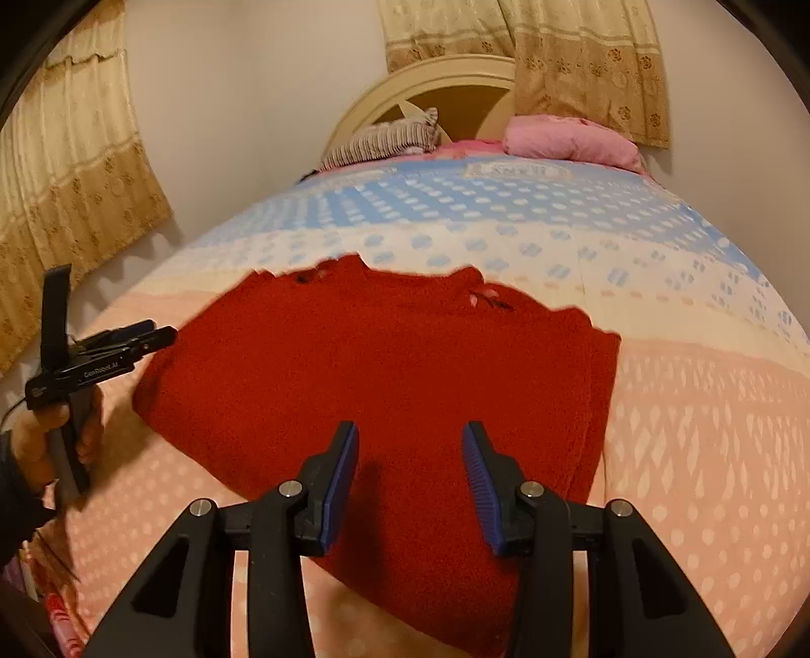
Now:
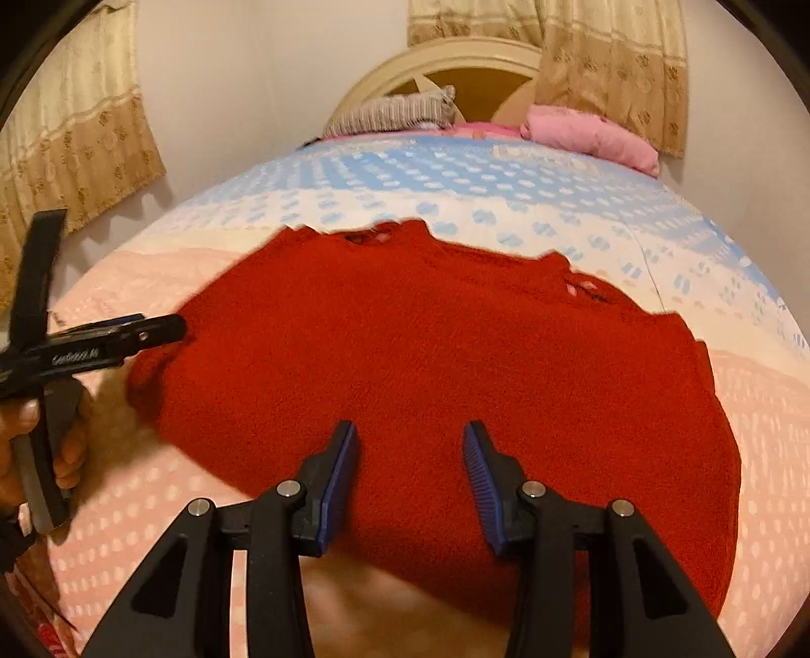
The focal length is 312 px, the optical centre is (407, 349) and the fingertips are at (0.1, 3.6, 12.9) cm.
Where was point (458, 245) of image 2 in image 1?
[386, 272]
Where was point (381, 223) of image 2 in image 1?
[323, 262]
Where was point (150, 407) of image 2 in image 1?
[153, 415]
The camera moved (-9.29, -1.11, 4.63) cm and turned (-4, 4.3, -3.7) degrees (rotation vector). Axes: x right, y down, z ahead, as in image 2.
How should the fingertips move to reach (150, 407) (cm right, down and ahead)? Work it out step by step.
In image 1: (153, 415)
Lens distortion: too large to triangulate
Depth ≈ 15.6 cm
Right of the camera ≈ -17.6 cm
Down from the camera ≈ 4.0 cm
Offset = (right, down, depth) - fingertips = (-17.6, 4.0, 15.6) - (0.1, 3.6, 12.9) = (-17.7, 0.4, 2.7) cm
Would closing now pinch that exact spot? no
